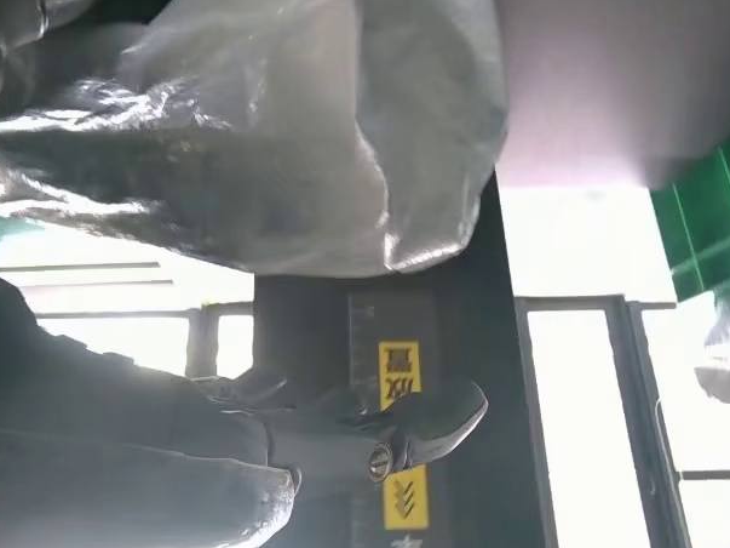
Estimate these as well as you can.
Which is farther from the spot the photo was taken from, the surface at (390, 512) or the surface at (430, 290)?
[a] the surface at (390, 512)
[b] the surface at (430, 290)
Answer:
b
Range to the surface at (431, 332)?
[a] 308 millimetres
[b] 509 millimetres
Answer:
a
How far back from the lens is the surface at (366, 290)?
[a] 308 millimetres
[b] 173 millimetres
[c] 97 millimetres
[d] 54 millimetres
Answer:
a
The surface at (498, 280) vs the surface at (460, 511): how much deeper into the scene is the first?
[a] 24 millimetres
[b] 51 millimetres
Answer:
b
